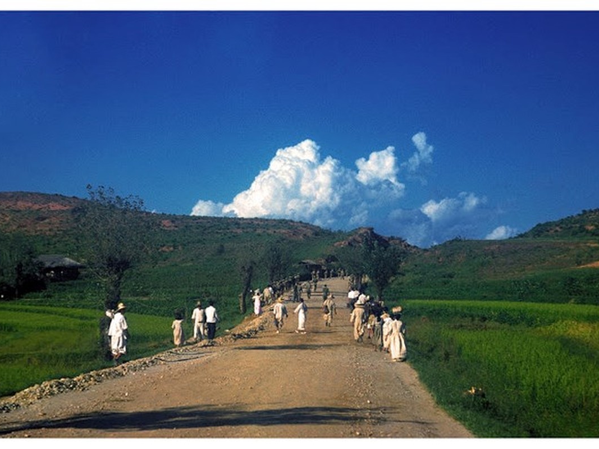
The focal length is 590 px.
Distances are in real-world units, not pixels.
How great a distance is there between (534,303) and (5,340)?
28845mm

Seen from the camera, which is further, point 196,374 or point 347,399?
point 196,374

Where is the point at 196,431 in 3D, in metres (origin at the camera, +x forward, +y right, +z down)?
(10.33, -1.82, 3.65)

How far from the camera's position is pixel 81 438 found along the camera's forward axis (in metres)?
10.1

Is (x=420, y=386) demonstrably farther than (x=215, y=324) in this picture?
No

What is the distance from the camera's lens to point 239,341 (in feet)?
82.9

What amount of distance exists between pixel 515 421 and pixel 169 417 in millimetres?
6893

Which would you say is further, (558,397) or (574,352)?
(574,352)

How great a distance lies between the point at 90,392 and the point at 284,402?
497cm

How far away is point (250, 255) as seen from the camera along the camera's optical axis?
45.5 metres

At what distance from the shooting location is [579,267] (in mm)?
47715

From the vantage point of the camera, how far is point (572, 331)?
891 inches

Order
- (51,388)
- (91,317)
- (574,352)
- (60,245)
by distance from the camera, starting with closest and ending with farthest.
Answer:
(51,388) → (574,352) → (91,317) → (60,245)

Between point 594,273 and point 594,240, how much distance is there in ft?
41.8

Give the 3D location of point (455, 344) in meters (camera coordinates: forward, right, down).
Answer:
(21.19, 5.63, 4.35)

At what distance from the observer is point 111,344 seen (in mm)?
17751

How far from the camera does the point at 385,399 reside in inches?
525

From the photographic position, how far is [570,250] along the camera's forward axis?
54039 mm

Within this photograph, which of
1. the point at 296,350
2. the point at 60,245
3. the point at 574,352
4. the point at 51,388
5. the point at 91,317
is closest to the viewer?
the point at 51,388

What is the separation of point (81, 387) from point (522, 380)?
10.8 meters

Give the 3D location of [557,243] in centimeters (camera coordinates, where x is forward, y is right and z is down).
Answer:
(5826, 2560, 192)

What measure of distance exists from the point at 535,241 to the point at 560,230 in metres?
3.64

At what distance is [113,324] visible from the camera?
17704 mm
